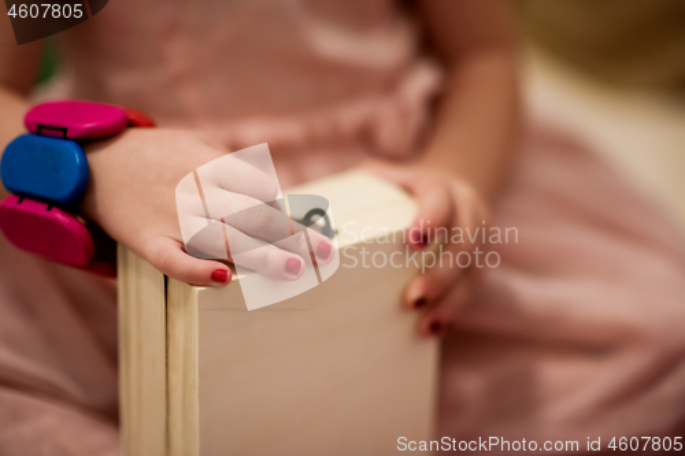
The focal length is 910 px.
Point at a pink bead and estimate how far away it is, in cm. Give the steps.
Position in the image: (76, 119)
Edge pixels: (23, 118), (128, 119)
Size in the image = √((128 - 23)² + (119 - 118)²) = 105 px
Actual size ≈ 4.0 cm
Depth = focal length · actual size / size in the image = 910 · 4.0 / 105 = 34.7 cm
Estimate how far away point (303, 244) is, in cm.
33.5
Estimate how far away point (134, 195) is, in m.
0.344
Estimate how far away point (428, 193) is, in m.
0.391
